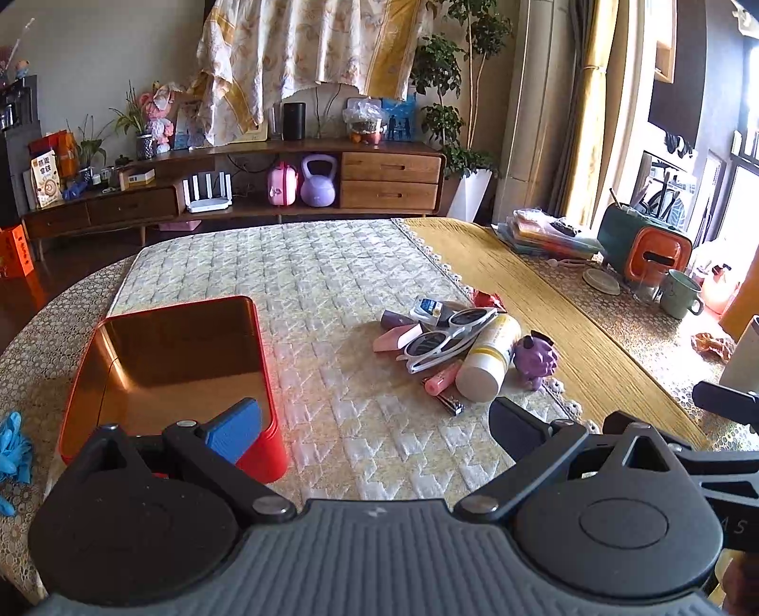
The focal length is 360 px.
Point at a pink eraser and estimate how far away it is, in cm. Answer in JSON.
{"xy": [396, 339], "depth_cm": 39.3}
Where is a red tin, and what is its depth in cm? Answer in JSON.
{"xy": [166, 360], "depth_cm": 34.2}
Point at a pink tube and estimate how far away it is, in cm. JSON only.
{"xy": [441, 379], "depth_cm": 33.3}
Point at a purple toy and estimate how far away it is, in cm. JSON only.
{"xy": [536, 360], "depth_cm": 33.8}
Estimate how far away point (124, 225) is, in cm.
150.4
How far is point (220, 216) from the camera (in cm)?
164.3
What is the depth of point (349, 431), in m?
0.302
